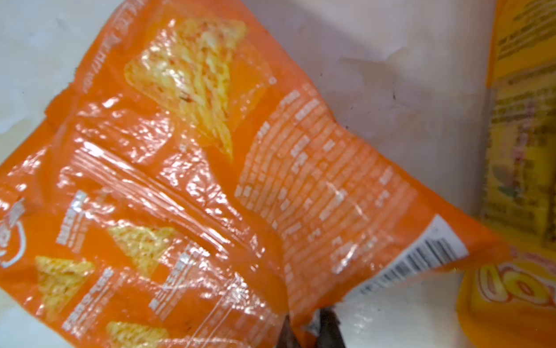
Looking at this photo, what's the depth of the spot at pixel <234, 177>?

The spot at pixel <234, 177> sits about 10.1 cm away.

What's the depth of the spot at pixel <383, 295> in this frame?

About 12.2 cm from the camera.

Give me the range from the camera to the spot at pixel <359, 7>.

It's roughly 11.1 cm from the lens.

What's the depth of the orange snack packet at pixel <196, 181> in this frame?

It's 10.6 cm away.

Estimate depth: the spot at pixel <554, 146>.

The spot at pixel <554, 146> sits about 7.5 cm away.

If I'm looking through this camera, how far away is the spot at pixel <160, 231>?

It's 11.1 cm away.

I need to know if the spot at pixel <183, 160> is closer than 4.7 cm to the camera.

no

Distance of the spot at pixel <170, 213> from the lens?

Roughly 11.0 cm from the viewpoint.

